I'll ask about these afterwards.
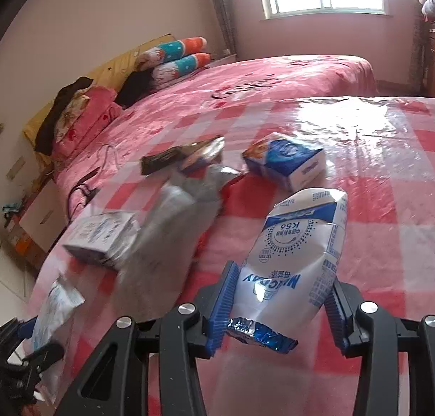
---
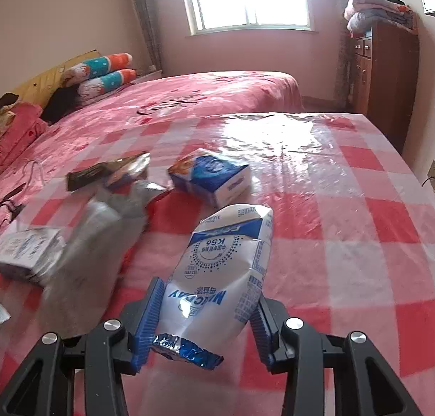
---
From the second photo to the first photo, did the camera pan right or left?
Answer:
Left
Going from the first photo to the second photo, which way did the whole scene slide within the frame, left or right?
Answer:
Left
